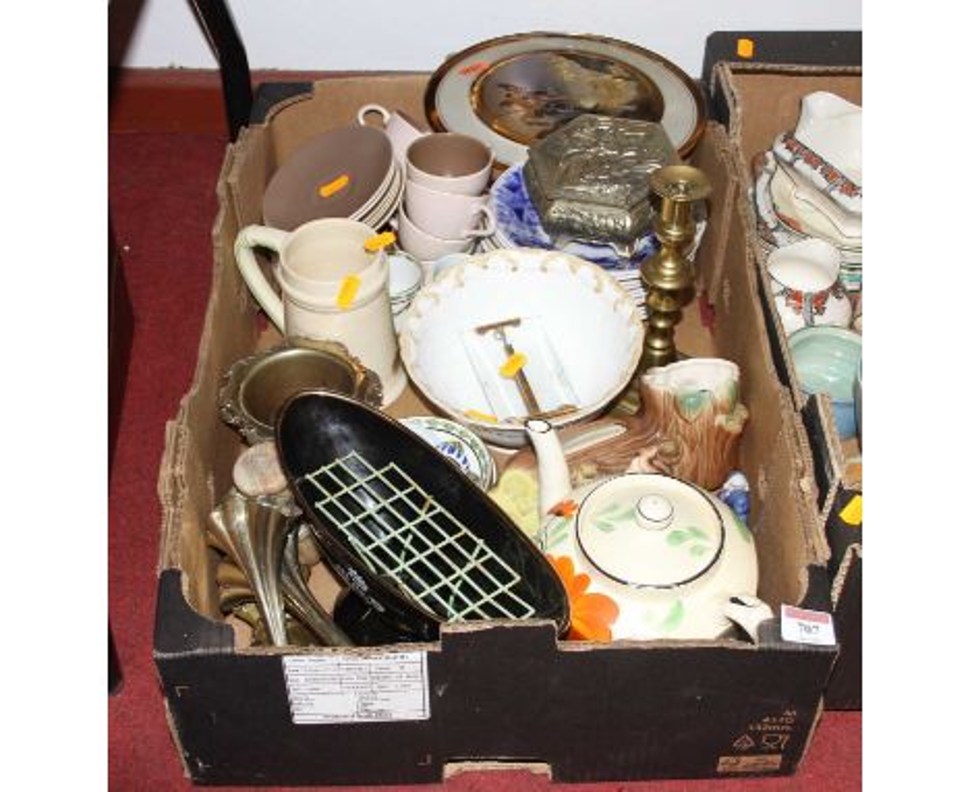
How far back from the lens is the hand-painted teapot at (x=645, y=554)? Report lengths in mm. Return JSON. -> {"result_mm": 1406}
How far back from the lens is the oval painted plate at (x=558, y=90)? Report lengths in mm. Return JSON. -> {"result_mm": 1808}
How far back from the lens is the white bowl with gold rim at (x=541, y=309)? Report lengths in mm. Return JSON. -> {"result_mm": 1661}
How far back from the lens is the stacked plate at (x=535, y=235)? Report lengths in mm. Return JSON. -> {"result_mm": 1674}
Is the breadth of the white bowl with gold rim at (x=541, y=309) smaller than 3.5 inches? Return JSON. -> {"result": false}
